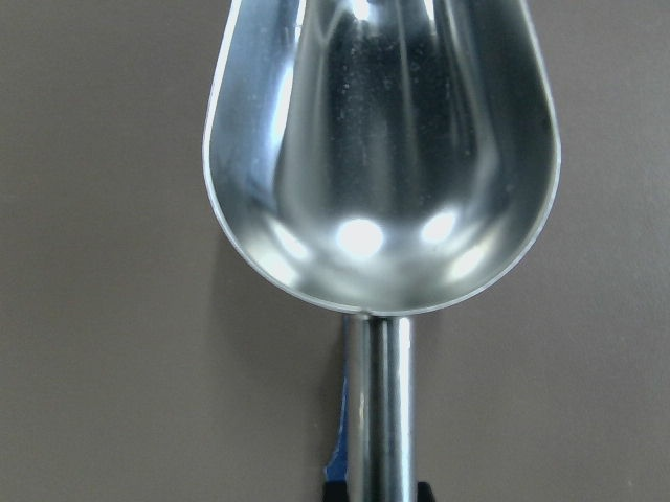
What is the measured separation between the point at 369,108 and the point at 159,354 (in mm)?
135

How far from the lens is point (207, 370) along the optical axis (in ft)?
0.682

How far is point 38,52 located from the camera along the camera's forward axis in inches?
8.37

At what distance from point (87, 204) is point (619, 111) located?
0.230 m

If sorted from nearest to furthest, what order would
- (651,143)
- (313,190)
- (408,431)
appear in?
(408,431), (313,190), (651,143)

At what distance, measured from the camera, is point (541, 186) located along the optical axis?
154mm

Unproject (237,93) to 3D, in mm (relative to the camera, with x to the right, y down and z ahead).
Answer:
(-31, -50, 154)

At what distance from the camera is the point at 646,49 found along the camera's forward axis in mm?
202

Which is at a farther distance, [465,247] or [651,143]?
[651,143]

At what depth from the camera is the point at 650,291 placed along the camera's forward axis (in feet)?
0.658

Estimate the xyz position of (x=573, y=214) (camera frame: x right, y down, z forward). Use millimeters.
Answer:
(99, -14, 202)

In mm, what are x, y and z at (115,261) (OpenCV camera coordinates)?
(-96, 5, 210)

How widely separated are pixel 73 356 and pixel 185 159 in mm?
99

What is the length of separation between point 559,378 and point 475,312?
0.044 m

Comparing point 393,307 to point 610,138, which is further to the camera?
point 610,138

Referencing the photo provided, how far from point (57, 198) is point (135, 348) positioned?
7.4 centimetres

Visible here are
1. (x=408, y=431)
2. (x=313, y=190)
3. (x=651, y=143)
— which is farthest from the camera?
(x=651, y=143)

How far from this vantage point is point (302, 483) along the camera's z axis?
20.5 cm

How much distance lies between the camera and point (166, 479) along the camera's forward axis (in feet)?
0.682

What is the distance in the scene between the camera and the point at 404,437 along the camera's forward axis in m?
0.141

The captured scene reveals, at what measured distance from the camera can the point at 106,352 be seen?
0.210 meters

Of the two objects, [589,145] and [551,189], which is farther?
[589,145]

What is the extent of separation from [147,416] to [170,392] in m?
0.015
